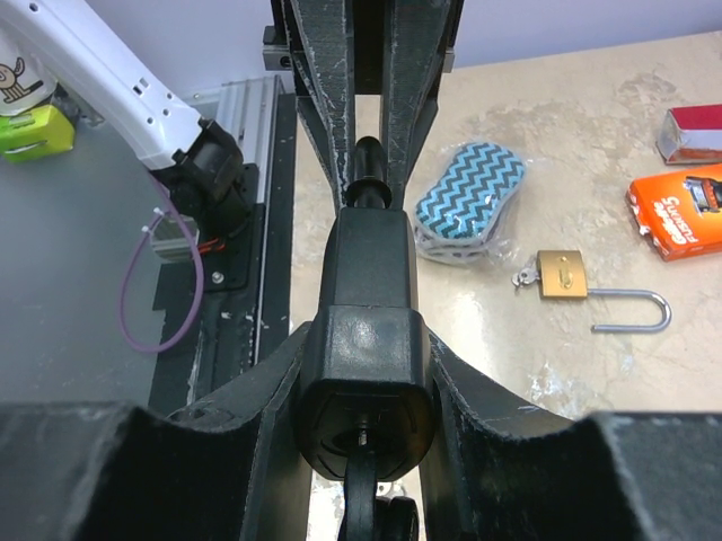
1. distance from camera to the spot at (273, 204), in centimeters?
59.8
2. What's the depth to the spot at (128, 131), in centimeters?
41.5
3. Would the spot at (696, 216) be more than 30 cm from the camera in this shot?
yes
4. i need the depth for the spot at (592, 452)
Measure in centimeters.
3.6
